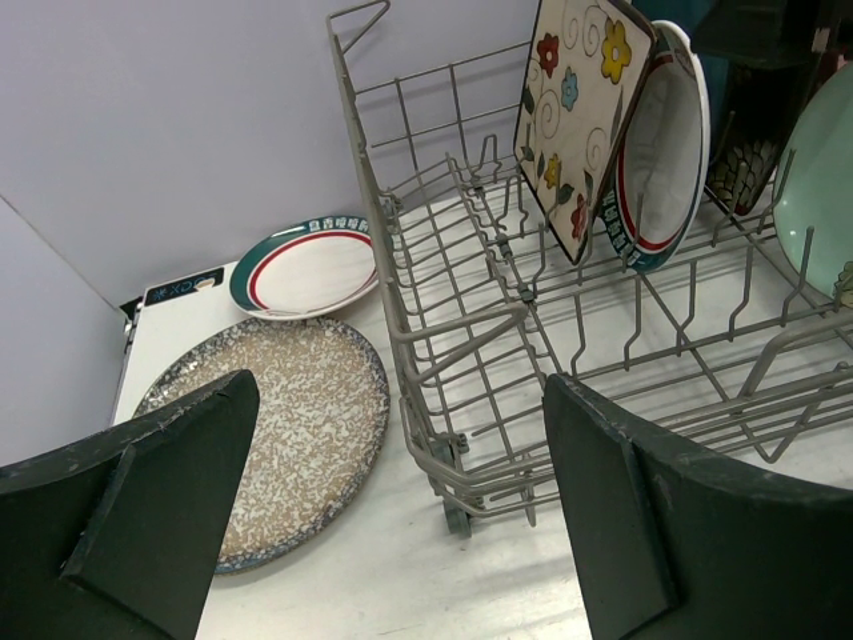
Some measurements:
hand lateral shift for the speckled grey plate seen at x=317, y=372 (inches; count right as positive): -4
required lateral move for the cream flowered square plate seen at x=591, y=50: right
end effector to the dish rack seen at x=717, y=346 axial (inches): 8
